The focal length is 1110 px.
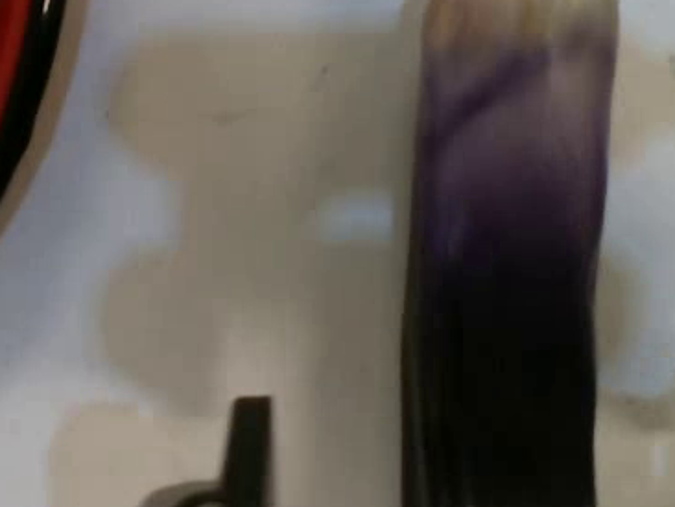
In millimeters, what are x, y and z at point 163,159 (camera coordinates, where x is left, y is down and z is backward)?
(32, -17, -204)

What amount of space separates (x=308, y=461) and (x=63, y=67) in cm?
8.9

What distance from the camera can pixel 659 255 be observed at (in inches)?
8.07

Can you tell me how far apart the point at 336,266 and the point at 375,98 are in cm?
3.2

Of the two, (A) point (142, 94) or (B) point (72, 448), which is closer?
(A) point (142, 94)

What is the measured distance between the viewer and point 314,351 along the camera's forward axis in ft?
0.701

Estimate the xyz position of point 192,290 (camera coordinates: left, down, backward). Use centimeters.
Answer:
(2.8, 0.7, -21.1)

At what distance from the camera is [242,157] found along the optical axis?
20.3cm

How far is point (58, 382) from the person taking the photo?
0.716ft

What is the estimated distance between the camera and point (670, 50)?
0.194 meters

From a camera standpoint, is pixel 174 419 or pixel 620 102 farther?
pixel 174 419

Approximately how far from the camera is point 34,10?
16.1cm

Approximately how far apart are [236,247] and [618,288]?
7.1cm

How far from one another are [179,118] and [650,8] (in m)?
0.084

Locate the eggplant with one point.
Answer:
(508,259)

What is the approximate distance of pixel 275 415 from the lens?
21.5 cm

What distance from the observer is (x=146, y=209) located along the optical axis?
0.207 m
